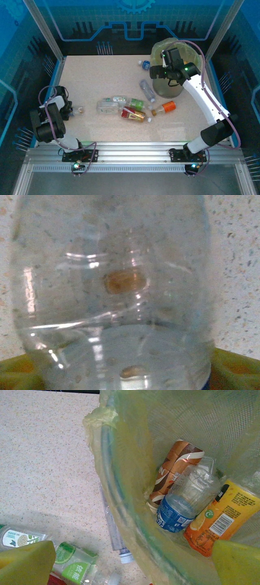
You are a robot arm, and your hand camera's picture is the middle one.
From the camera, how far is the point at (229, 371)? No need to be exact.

0.06 m

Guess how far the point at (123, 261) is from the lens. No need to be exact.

0.09 m

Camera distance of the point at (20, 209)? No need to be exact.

0.08 m

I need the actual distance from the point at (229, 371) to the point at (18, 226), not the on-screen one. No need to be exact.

0.12 m

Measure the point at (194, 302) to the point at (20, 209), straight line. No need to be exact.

0.11 m

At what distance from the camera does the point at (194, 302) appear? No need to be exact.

0.10 m

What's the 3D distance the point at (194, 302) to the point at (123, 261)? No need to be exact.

0.05 m

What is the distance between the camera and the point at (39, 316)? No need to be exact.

0.09 m

